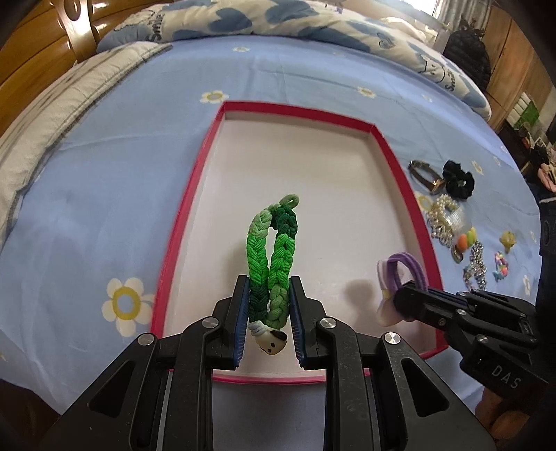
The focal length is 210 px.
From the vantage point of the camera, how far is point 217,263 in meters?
0.15

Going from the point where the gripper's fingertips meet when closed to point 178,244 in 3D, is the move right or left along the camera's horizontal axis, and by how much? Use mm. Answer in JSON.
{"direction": "left", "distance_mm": 63}

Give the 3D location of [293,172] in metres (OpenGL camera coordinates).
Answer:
(0.025, 0.057, -0.213)

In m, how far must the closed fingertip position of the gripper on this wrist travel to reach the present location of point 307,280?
0.04

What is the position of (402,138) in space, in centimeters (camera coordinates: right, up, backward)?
(22.5, 15.1, -28.6)

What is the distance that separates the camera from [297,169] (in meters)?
0.22

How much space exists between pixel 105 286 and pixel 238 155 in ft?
0.59

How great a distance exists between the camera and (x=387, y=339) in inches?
2.50

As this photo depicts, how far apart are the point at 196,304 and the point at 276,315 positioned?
66 mm

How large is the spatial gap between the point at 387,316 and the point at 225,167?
7.67 inches

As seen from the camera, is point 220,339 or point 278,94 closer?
point 220,339

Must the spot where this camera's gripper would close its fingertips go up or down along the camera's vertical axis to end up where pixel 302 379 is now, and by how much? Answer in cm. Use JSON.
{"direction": "down", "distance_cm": 5.0}

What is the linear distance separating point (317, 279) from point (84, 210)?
9.40 inches

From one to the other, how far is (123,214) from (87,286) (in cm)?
7.5

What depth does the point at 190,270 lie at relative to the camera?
0.491 feet

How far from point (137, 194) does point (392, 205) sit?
266 mm

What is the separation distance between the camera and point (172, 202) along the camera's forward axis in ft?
0.59

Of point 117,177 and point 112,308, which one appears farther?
point 117,177

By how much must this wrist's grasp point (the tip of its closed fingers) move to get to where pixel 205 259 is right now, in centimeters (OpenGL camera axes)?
(-4.7, 1.1, -2.5)

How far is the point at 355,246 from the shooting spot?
0.18m

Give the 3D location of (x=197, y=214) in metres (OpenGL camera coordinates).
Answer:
(-0.060, 0.012, -0.174)

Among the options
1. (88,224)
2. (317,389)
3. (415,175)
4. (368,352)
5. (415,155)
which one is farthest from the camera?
(415,155)

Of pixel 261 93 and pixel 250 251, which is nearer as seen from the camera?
pixel 250 251

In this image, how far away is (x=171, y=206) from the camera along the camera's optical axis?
177mm

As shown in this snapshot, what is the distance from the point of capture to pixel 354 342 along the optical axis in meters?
0.07

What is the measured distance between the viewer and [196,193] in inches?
7.06

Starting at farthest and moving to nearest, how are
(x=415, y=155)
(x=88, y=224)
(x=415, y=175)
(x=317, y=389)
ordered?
(x=415, y=155) → (x=415, y=175) → (x=88, y=224) → (x=317, y=389)
